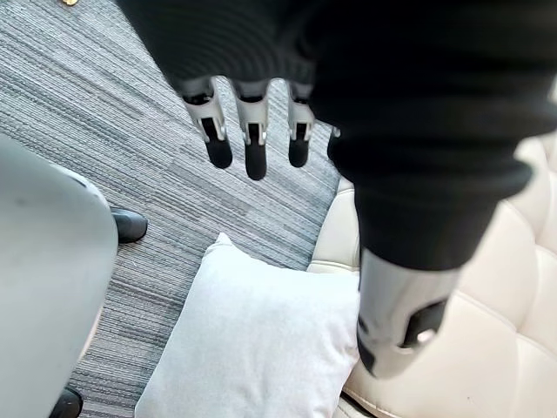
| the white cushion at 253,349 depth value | 386 millimeters |
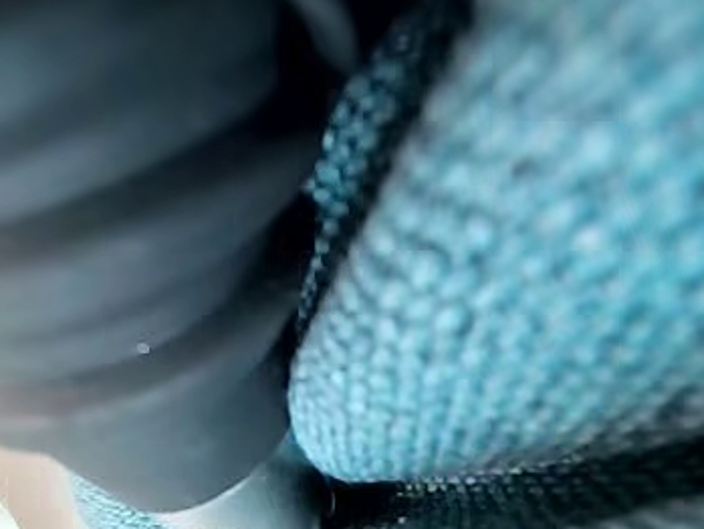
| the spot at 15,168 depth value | 49 millimeters |
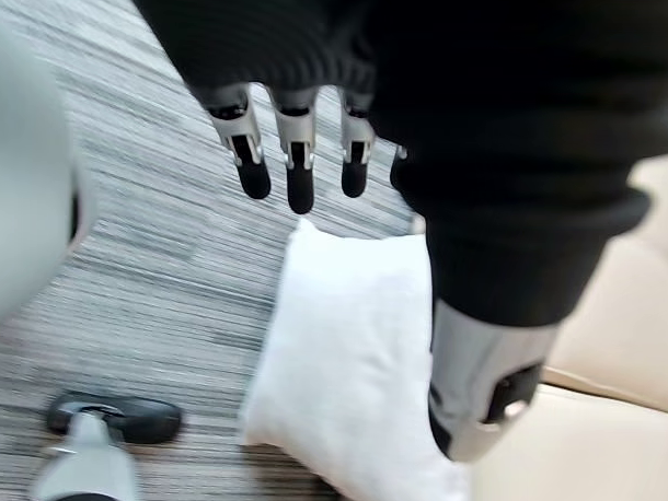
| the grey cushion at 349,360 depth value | 410 millimeters |
